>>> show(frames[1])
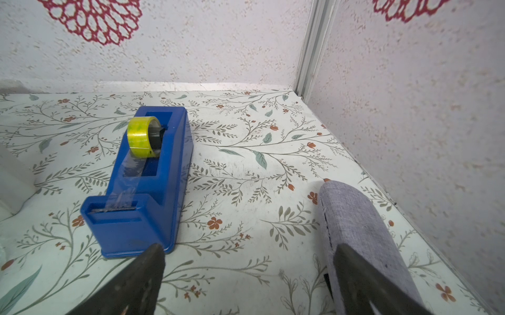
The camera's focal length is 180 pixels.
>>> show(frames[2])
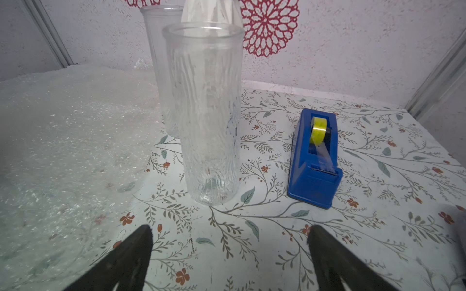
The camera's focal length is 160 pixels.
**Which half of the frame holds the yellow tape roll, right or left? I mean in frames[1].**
Left.

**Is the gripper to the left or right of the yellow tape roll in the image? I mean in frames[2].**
Left.

